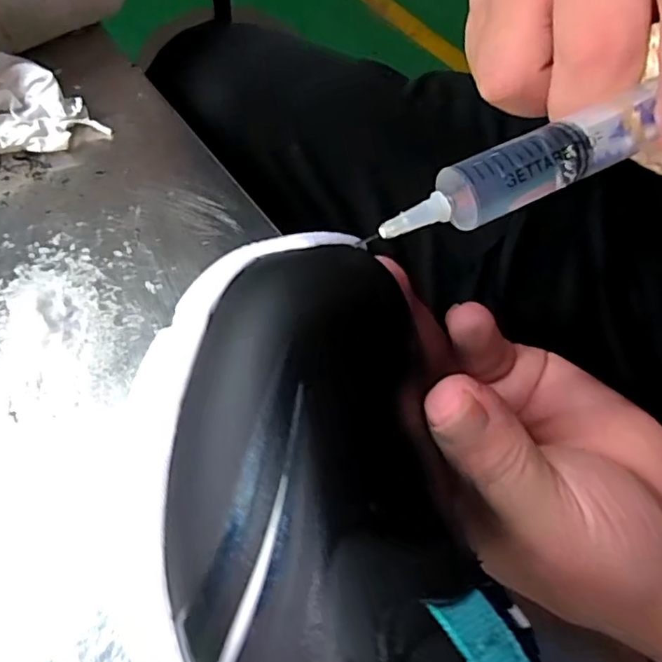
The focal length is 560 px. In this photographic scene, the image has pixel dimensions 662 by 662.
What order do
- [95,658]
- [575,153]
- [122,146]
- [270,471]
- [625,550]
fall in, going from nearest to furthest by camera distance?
1. [270,471]
2. [575,153]
3. [625,550]
4. [95,658]
5. [122,146]

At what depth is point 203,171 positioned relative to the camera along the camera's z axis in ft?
0.959

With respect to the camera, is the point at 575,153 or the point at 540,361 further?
the point at 540,361

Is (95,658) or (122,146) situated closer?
(95,658)

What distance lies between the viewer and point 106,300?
26.1 cm

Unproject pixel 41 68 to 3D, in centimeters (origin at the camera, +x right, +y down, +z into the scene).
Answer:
(-15.6, -14.2, 27.4)

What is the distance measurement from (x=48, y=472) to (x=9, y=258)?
107mm

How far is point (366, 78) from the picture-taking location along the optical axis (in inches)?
15.37

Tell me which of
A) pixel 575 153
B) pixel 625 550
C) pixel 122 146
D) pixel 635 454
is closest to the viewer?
pixel 575 153

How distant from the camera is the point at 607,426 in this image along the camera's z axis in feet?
0.639

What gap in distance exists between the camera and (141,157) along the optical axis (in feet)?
0.954

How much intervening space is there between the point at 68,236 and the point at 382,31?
134.9cm

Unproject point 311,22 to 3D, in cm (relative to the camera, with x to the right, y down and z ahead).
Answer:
(-5.4, -80.6, 136.1)

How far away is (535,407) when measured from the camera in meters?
0.199

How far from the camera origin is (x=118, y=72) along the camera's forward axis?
12.36 inches

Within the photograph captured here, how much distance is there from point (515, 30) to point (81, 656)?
10.21 inches

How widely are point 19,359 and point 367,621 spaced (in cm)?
20.9

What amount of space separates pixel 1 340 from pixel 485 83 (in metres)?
0.229

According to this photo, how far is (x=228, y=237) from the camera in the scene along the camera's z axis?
0.279m

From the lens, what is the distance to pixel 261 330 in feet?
0.382

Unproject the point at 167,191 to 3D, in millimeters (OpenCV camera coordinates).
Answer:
(-89, -76, 286)

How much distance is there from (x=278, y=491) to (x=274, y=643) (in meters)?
0.025

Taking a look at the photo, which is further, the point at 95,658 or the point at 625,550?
the point at 95,658
